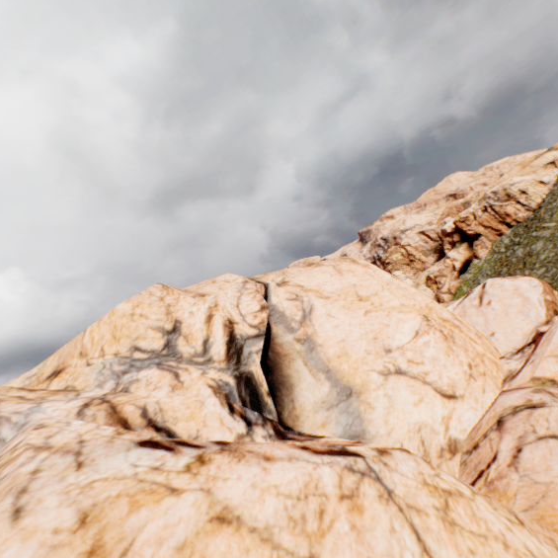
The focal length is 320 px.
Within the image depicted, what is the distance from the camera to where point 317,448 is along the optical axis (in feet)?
16.4

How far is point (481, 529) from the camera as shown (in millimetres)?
4174

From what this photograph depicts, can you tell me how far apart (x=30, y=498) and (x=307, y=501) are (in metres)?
2.94

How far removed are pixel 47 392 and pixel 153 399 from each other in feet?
7.11

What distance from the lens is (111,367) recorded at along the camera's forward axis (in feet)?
24.6

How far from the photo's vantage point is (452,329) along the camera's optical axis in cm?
1206

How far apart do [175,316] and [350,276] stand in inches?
334

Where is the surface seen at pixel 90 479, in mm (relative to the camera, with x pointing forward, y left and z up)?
(3688, 2138, -2270)

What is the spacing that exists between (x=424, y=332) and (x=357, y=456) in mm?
7878

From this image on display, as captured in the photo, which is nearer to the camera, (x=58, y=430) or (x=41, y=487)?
(x=41, y=487)

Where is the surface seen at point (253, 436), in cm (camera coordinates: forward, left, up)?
(646, 51, -314)

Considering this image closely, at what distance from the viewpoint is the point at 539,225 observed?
37296mm

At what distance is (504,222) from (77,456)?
169 ft

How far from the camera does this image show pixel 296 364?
32.9 feet

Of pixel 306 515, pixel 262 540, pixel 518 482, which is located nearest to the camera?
pixel 262 540

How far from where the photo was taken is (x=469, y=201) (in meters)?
50.7

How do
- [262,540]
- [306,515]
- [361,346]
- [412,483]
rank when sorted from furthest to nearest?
[361,346]
[412,483]
[306,515]
[262,540]

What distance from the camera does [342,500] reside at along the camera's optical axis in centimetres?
401

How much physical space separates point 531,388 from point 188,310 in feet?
31.2

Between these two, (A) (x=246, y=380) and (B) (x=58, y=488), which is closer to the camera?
(B) (x=58, y=488)

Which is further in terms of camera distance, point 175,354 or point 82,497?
point 175,354

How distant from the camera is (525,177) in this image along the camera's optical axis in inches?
1687

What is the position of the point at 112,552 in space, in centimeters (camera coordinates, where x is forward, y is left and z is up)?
(288, 146, -240)
